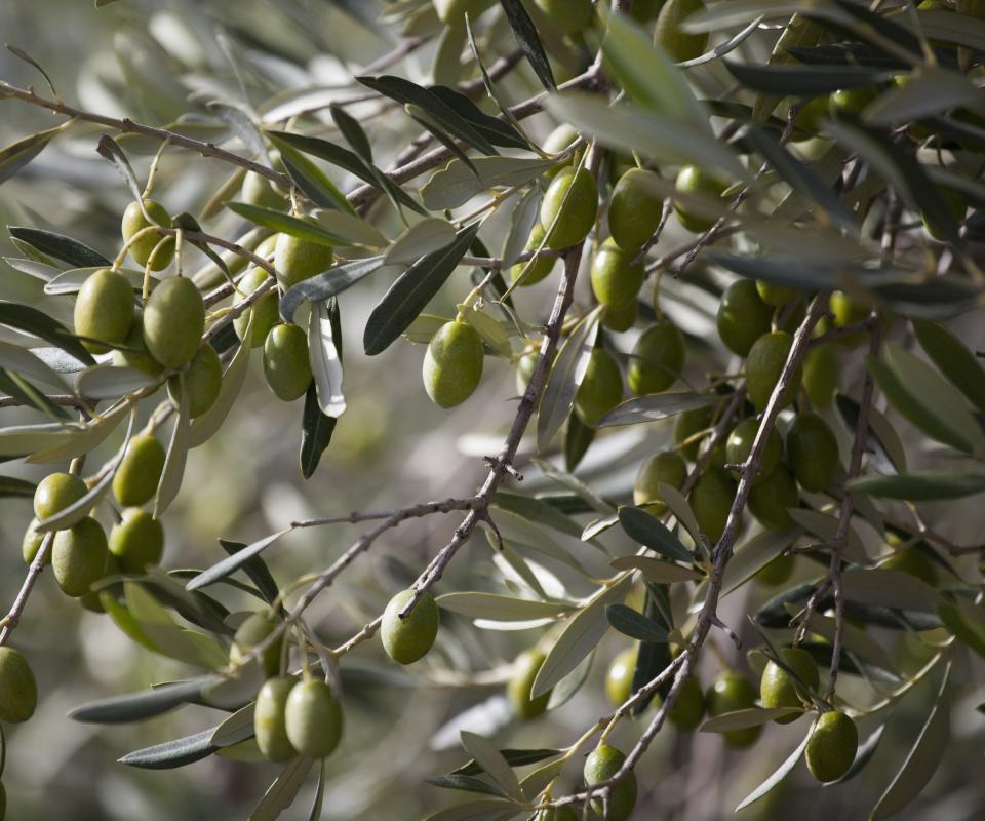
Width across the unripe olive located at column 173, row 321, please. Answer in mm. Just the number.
15
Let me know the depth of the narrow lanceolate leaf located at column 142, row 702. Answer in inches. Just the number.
14
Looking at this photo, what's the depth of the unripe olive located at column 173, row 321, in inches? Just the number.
14
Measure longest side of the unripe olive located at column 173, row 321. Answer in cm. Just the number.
2
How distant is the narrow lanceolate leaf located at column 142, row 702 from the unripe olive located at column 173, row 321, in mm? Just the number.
92
